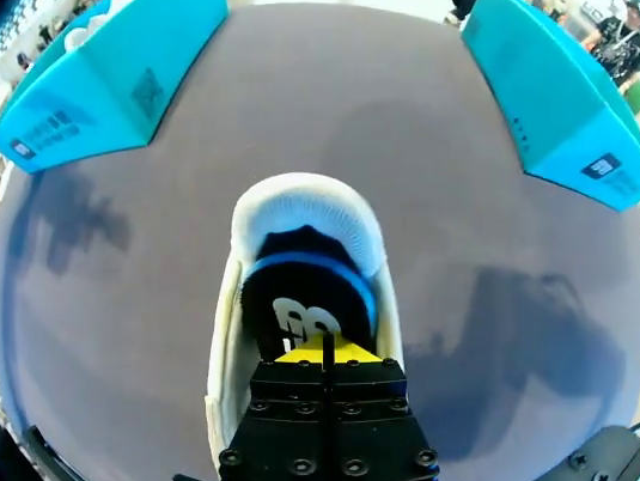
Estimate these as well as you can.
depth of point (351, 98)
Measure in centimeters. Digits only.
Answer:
22.1
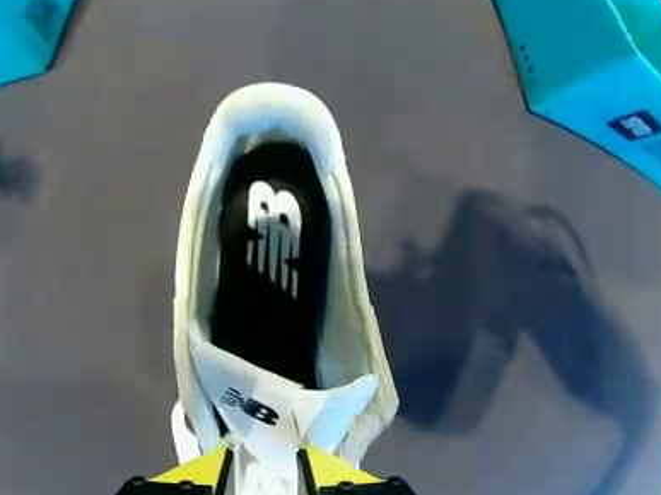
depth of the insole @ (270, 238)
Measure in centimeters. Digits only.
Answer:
18.4
